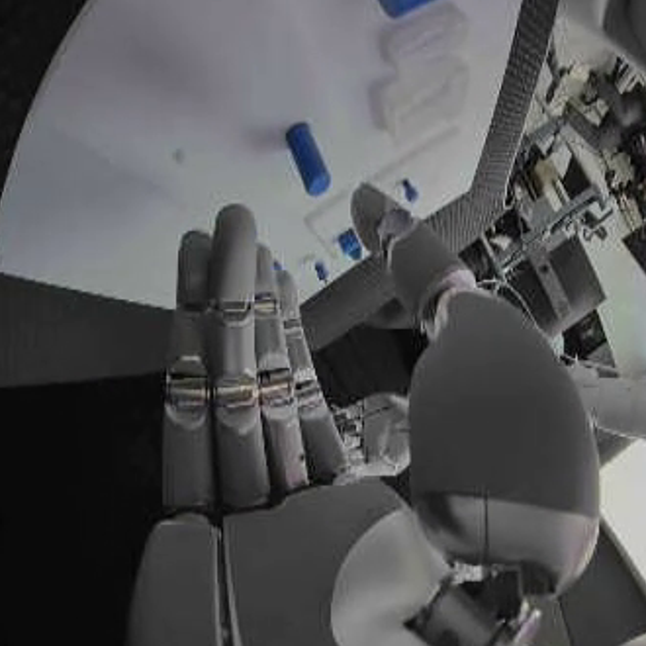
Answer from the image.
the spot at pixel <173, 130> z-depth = 0.115m.
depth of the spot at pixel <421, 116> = 0.177m.
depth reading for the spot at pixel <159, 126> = 0.109m.
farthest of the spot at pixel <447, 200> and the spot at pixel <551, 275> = The spot at pixel <551, 275>.
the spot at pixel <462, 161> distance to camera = 0.272m.
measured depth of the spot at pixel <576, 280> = 0.900m.
